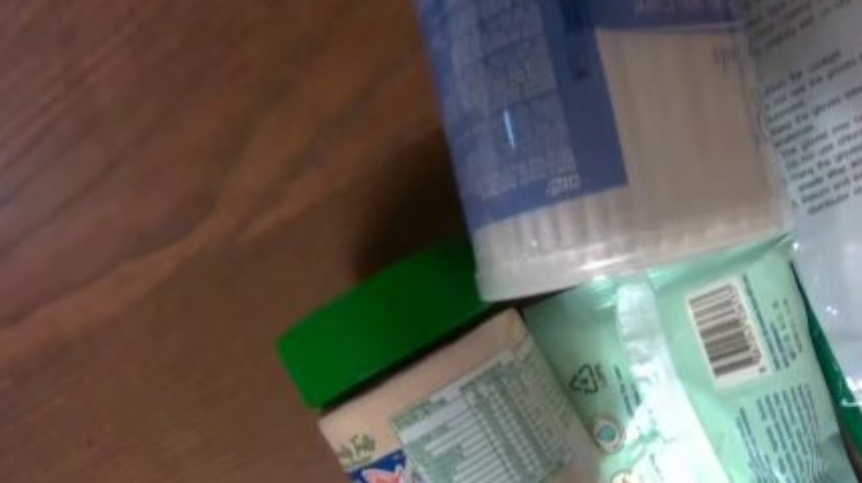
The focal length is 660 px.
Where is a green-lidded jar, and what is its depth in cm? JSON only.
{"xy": [460, 441], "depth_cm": 16.5}
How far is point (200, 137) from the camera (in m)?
0.24
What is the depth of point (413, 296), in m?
0.17
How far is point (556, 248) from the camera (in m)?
0.14
